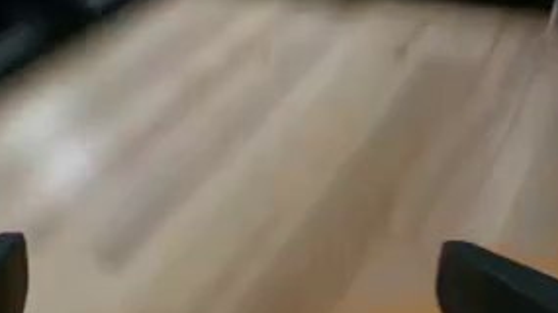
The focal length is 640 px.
**Question:** what depth is the spot at (418, 304) at
Answer in a sentence.
**Answer:** In this image, the depth of the spot at (418, 304) is roughly 0.264m.

**Question:** depth of the spot at (210, 188)
Answer in a sentence.
**Answer:** The scene depth at the spot at (210, 188) is 0.330m.

**Question:** Which one's further back, the spot at (396, 204) or the spot at (533, 53)? Answer in a sentence.
**Answer:** For the spot at (396, 204) versus the spot at (533, 53), the deeper object is the spot at (533, 53).

**Question:** distance from the spot at (418, 304) to the spot at (210, 149)? Answer in a sentence.
**Answer:** A straight line from the spot at (418, 304) to the spot at (210, 149) would be 0.149m long.

**Question:** I need to know: is the spot at (210, 149) over 0.1m from the camera? Return a boolean.
**Answer:** True

